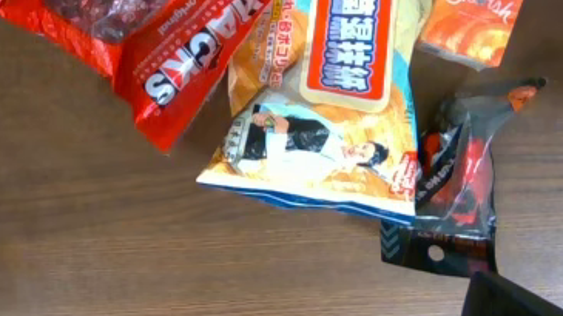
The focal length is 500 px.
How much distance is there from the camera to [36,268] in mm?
326

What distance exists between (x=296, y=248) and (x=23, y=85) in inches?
8.41

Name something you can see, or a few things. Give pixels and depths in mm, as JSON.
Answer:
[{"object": "dark packet", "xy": [452, 179], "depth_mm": 311}, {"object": "yellow-and-blue snack pack", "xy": [335, 47], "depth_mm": 294}, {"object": "red candy bag", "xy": [131, 8], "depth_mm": 290}]

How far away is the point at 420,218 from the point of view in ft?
1.07

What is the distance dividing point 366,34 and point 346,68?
2.3 cm

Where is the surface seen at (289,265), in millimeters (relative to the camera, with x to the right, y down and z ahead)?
(4, 72, 343)

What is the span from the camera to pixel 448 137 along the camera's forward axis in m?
0.31

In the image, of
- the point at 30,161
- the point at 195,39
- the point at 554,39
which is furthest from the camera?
the point at 554,39

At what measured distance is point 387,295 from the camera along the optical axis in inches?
13.81

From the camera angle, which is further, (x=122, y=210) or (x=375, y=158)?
(x=122, y=210)

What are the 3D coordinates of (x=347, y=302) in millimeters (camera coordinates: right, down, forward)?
(43, 96, 349)

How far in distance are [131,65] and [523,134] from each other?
259 mm

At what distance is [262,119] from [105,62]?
0.352 feet

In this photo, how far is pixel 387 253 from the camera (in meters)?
0.33

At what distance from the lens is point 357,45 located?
293mm

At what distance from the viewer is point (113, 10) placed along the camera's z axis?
0.29 meters

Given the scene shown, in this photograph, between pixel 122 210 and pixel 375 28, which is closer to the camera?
pixel 375 28

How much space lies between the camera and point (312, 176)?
11.68 inches
